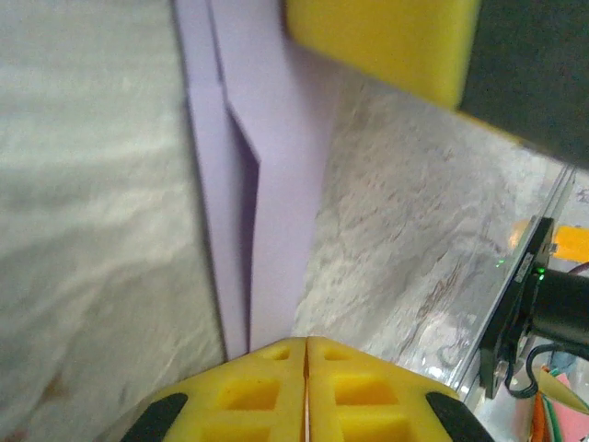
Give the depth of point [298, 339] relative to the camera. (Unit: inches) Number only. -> 3.4
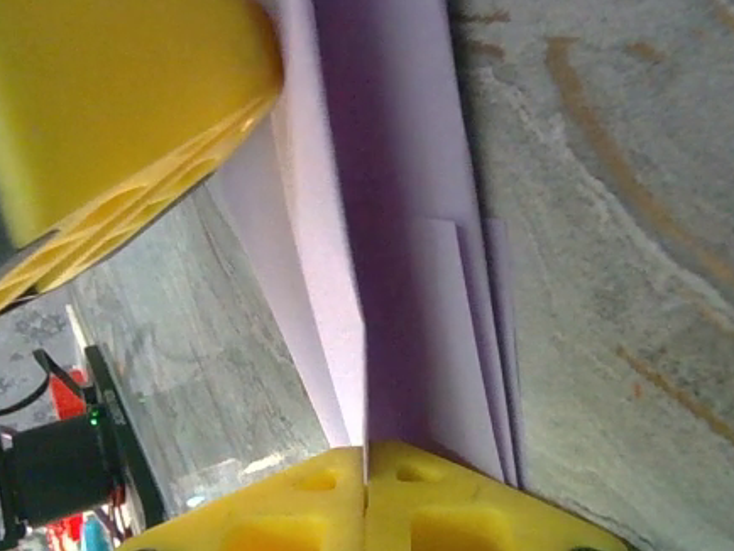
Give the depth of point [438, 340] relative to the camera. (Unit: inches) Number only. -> 3.4
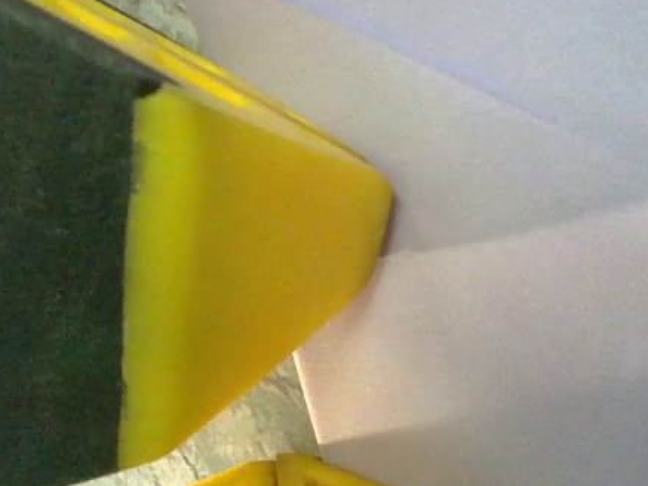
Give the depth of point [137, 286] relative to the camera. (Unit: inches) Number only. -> 1.8
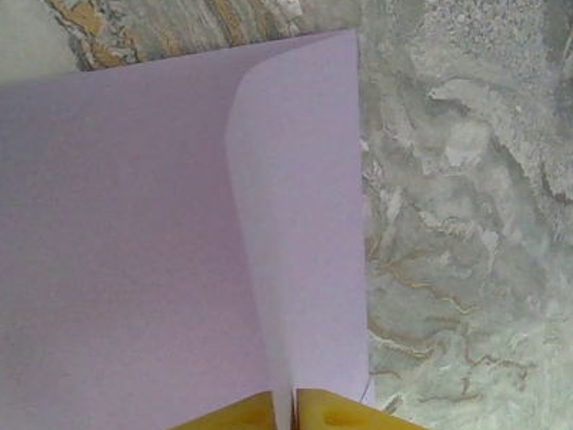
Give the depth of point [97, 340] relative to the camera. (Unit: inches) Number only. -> 4.2
